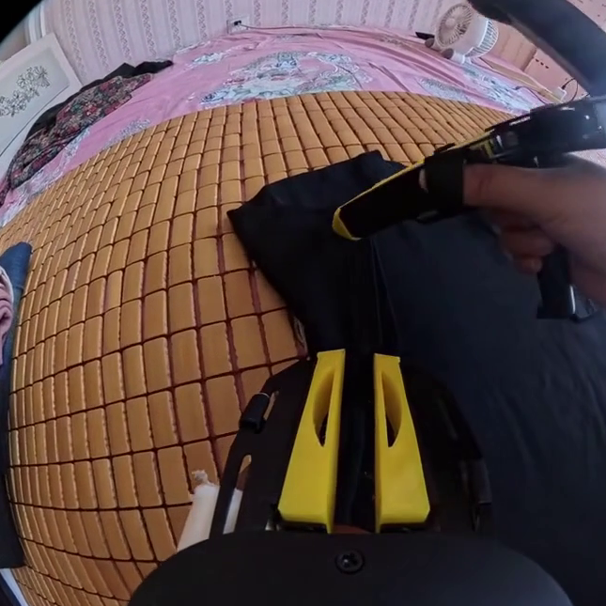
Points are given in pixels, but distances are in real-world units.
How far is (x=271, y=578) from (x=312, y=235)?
226 mm

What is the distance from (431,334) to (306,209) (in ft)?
0.53

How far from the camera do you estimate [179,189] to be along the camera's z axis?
29.7cm

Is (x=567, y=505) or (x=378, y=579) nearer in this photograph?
(x=378, y=579)

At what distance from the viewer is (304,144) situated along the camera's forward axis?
12.95 inches

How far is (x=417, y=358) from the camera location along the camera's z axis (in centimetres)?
18.7

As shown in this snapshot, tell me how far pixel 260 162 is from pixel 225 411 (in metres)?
0.28

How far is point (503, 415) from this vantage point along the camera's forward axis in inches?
6.20

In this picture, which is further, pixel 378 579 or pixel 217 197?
pixel 217 197

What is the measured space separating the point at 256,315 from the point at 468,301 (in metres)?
0.18

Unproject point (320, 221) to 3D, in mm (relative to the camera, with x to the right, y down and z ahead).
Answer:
(14, -74, 239)

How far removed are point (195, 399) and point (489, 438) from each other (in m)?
0.23

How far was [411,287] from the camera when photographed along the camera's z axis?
0.21 metres

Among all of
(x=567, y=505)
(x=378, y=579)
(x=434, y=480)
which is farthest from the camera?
(x=567, y=505)

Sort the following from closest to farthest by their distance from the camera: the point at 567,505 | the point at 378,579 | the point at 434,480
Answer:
the point at 378,579 → the point at 434,480 → the point at 567,505

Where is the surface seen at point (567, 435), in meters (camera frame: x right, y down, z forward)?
(0.238, 0.112, 0.137)

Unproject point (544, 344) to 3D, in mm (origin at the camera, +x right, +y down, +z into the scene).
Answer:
(228, 30, 181)

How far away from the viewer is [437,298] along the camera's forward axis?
0.686 feet

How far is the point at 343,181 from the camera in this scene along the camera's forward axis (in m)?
0.27

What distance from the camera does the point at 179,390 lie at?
0.19m

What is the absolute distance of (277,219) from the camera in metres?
0.25

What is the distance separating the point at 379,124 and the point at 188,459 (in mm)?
470

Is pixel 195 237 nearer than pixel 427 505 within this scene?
No
